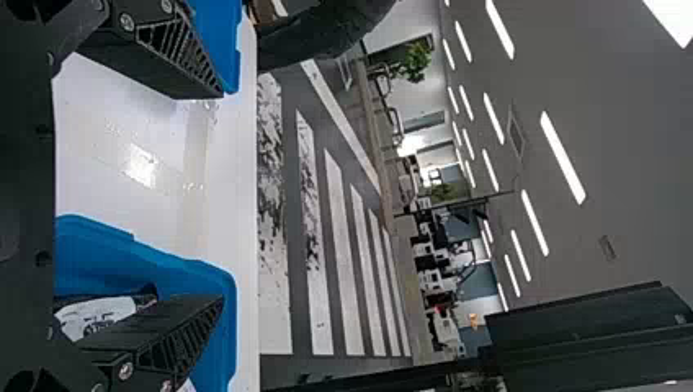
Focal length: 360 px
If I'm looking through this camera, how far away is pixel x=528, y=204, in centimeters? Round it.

654 centimeters

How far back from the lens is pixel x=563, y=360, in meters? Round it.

1.36 meters

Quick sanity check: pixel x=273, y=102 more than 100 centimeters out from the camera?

Yes

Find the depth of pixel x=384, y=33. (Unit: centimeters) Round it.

847 centimeters

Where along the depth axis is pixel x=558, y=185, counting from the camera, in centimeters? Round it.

487 centimeters

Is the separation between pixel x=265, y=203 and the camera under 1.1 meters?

No

